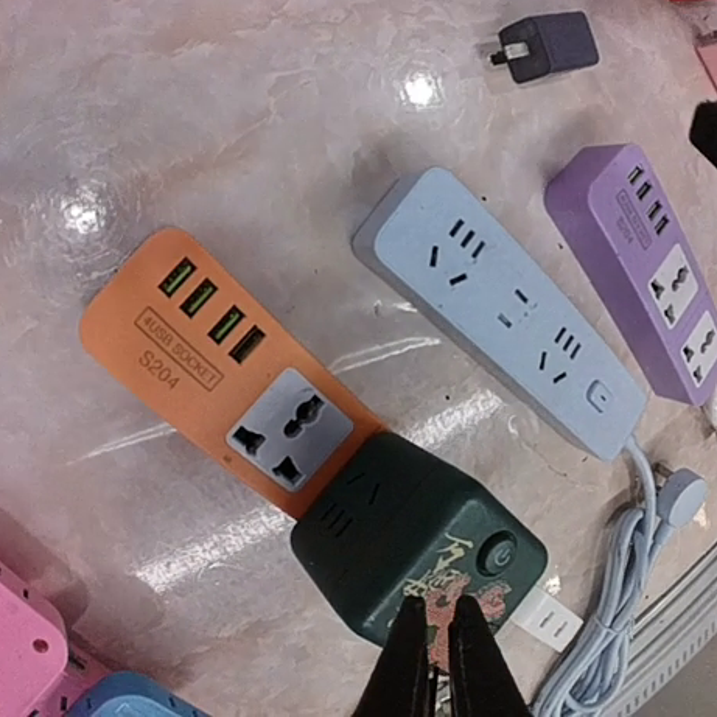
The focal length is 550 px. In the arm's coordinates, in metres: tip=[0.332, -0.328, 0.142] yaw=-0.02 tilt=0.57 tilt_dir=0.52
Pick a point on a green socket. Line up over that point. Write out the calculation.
Green socket: pixel (408, 538)
Going straight down, the gripper lands at: (291, 451)
Error right in the picture ≈ 0.017 m
Error up in the picture ≈ -0.012 m
Picture right, in the arm's axes = (cos(yaw), sin(yaw)) = (cos(-0.02), sin(-0.02)) = (1.000, -0.020)
Picture up, in the arm's axes = (-sin(yaw), cos(yaw)) = (0.020, 1.000)
Move = error right × picture right + error up × picture up = 0.017 × (1.000, -0.020) + (-0.012) × (0.020, 1.000) = (0.017, -0.012) m
Target = tip + move = (0.332, -0.328) + (0.017, -0.012) = (0.349, -0.340) m
Distance to move = √(0.017² + (-0.012)²) = 0.021 m
Lined up before moving (within 0.02 m)? 0.021 ≥ 0.02, so no
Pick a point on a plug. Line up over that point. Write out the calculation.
Plug: pixel (543, 41)
Going straight down, the gripper lands at: (291, 451)
Error right in the picture ≈ 0.113 m
Error up in the picture ≈ 0.157 m
Picture right, in the arm's axes = (cos(yaw), sin(yaw)) = (cos(-0.02), sin(-0.02)) = (1.000, -0.020)
Picture up, in the arm's axes = (-sin(yaw), cos(yaw)) = (0.020, 1.000)
Move = error right × picture right + error up × picture up = 0.113 × (1.000, -0.020) + 0.157 × (0.020, 1.000) = (0.116, 0.155) m
Target = tip + move = (0.332, -0.328) + (0.116, 0.155) = (0.448, -0.173) m
Distance to move = √(0.116² + 0.155²) = 0.194 m
Lined up before moving (within 0.02 m)? 0.194 ≥ 0.02, so no
